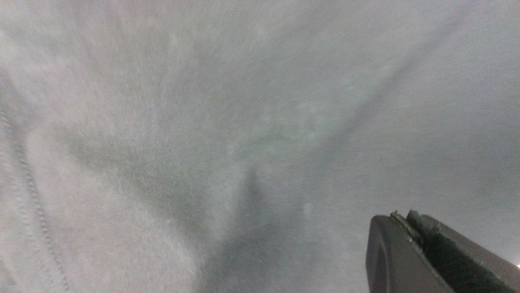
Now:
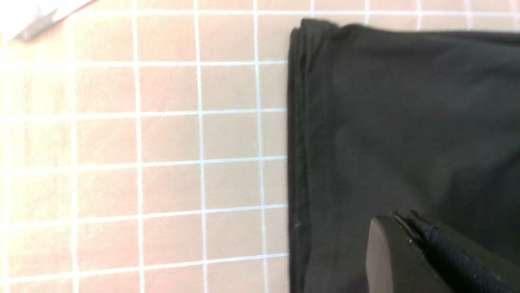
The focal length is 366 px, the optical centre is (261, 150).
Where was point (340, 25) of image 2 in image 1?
out of view
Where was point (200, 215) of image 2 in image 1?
out of view
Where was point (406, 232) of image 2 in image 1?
on the gripper
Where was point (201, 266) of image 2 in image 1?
out of view
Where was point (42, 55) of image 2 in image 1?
out of view
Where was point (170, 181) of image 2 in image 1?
out of view
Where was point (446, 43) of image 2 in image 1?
out of view
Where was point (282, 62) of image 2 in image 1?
out of view
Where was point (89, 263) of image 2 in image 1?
out of view
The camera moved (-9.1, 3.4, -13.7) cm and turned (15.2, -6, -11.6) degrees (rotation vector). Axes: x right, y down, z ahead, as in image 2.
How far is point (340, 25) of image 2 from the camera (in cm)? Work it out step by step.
Same point in image 1: out of view, so can't triangulate
Depth by eye ≈ 31.6 cm
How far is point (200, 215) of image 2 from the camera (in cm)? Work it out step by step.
Same point in image 1: out of view, so can't triangulate
Depth by eye ≈ 29.4 cm
